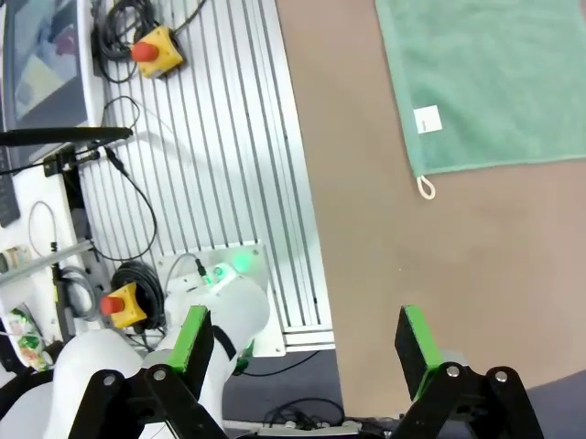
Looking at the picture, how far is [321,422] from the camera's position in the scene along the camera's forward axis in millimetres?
1603

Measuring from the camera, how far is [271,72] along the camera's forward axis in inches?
21.01

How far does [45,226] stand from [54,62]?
0.393 metres

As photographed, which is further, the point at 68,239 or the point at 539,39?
the point at 68,239

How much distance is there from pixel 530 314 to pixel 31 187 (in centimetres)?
107.3

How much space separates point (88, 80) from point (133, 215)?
305mm

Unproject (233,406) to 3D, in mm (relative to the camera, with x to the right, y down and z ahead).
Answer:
(-353, 1032, 1704)

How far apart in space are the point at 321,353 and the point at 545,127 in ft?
4.609

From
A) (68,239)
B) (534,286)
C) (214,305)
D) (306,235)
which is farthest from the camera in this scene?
(68,239)

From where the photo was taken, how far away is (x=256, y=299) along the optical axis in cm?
59.5

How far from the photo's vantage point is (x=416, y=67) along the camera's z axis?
0.369 meters

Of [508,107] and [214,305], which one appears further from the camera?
[214,305]

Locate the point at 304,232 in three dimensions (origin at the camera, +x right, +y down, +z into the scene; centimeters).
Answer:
(1.7, 0.9, 59.1)

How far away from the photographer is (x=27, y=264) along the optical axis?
1.633 ft

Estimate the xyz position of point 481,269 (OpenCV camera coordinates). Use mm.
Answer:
(259, 58, 411)

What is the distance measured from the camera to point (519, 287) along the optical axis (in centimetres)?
40.5

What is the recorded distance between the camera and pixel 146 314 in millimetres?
658

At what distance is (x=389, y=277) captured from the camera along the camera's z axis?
438 mm

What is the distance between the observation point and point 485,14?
0.329 meters

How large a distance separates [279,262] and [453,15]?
0.501 metres

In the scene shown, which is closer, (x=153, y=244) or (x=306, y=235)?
(x=306, y=235)

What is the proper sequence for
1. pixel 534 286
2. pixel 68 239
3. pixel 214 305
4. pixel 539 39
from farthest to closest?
pixel 68 239
pixel 214 305
pixel 534 286
pixel 539 39

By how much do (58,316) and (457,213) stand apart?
85.0cm
